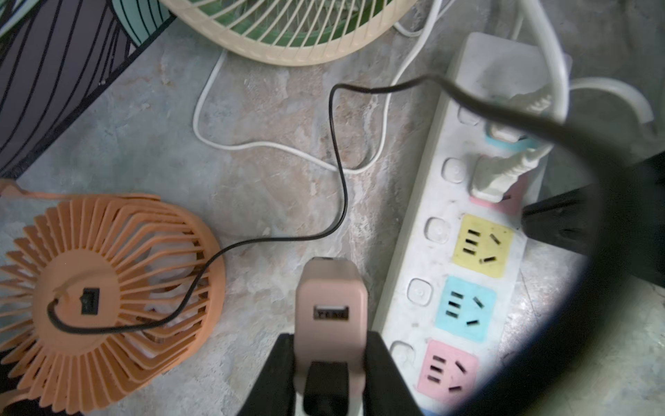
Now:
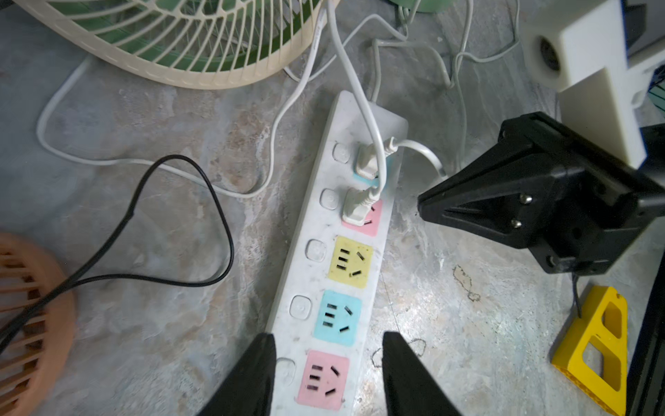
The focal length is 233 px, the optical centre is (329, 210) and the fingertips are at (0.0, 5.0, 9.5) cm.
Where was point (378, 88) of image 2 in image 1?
[521, 19]
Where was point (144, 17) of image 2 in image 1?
[261, 5]
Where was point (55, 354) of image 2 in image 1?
[215, 304]
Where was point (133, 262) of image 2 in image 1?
[262, 234]
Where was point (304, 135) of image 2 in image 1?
[417, 99]
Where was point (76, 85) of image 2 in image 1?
[215, 81]
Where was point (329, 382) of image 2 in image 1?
[453, 378]
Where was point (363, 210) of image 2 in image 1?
[505, 182]
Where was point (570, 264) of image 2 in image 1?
out of view
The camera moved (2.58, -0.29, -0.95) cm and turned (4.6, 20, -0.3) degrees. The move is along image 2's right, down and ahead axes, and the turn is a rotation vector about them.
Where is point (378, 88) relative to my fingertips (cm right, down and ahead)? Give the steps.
In image 1: (521, 19)
Lens distortion: small
With the camera's turn undone = (521, 19) rotated by (-4.6, -20, 0.3) degrees = (406, 79)
Shift in x = 406 - 378 = 28 px
Pixels from centre = 406 - 329 = 77 px
Depth = (focal length * move right - pixels from centre * move ahead) / shift = (233 * 2.58 - 77 * (-0.95)) / 28 = (601.14 - (-73.15)) / 28 = 674.29 / 28 = 24.1 cm
Right of the camera: about 5.1 cm
Down from the camera: about -11.8 cm
From the fingertips = (right, down, depth) - fingertips = (5.1, -11.8, 24.1) - (0.0, 5.0, 9.5) = (5.1, -16.8, 14.6) cm
Is that point where the fingertips would close? no
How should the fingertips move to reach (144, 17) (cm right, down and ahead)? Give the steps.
In image 1: (261, 5)
Lens distortion: small
With the camera's turn undone = (261, 5) rotated by (-4.6, -20, 0.3) degrees = (169, 3)
Shift in x = 169 - 144 = 25 px
Pixels from centre = 169 - 329 = -160 px
Depth = (focal length * move right - pixels from centre * move ahead) / shift = (233 * 2.58 - (-160) * (-0.95)) / 25 = (601.14 - 152) / 25 = 449.14 / 25 = 18.0 cm
Right of the camera: about -14.3 cm
Down from the camera: about -14.0 cm
From the fingertips = (right, down, depth) - fingertips = (-14.3, -14.0, 18.0) - (0.0, 5.0, 9.5) = (-14.3, -19.0, 8.5) cm
Is that point where the fingertips would close? no
